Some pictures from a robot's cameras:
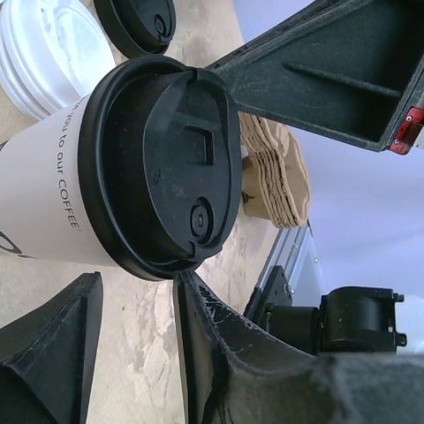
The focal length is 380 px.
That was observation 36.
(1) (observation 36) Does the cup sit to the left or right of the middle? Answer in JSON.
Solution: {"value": "left"}
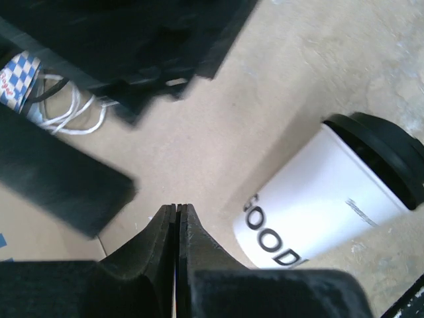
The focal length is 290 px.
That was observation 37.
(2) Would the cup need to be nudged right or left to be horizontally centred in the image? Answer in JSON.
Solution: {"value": "left"}
